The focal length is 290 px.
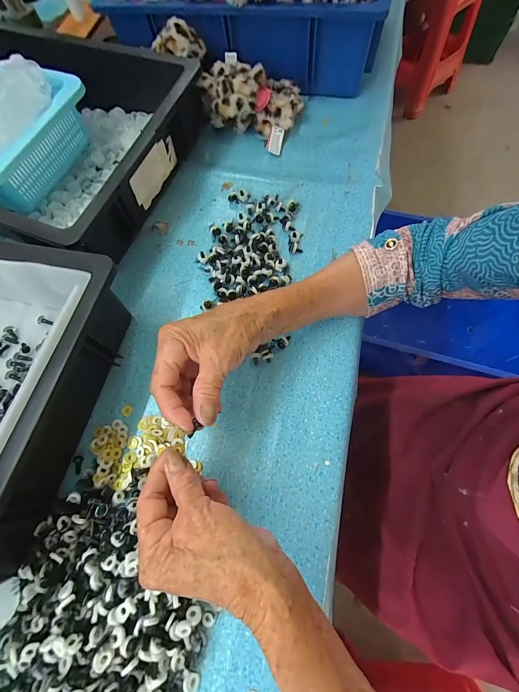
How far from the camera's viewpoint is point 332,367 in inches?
12.58

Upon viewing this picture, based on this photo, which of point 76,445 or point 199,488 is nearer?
point 199,488

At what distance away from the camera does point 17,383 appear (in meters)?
0.321

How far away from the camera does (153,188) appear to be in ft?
1.288

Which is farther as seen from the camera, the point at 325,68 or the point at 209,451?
the point at 325,68

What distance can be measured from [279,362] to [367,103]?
477 mm

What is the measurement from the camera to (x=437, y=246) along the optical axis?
276mm

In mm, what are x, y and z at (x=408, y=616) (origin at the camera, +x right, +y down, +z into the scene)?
(169, 307, 332)

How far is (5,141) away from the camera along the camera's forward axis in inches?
13.34

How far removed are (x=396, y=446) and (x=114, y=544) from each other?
353 millimetres

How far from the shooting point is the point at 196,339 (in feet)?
0.780

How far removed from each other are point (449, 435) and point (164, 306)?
413 mm

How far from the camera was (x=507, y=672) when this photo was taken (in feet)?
0.997

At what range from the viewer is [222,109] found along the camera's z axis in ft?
1.379

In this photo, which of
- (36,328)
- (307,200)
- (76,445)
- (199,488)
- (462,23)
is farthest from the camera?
(462,23)

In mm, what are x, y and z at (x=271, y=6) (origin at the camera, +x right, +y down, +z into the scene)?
(16, -436, 376)

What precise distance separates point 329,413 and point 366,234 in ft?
0.785

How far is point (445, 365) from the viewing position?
79.5cm

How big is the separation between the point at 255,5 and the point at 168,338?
45.9 cm

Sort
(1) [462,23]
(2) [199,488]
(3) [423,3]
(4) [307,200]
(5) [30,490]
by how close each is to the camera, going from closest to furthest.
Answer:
1. (2) [199,488]
2. (5) [30,490]
3. (4) [307,200]
4. (3) [423,3]
5. (1) [462,23]

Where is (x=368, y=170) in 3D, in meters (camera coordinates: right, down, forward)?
(0.157, -0.251, 0.420)

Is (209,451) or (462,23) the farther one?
(462,23)

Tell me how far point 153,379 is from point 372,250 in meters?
0.238
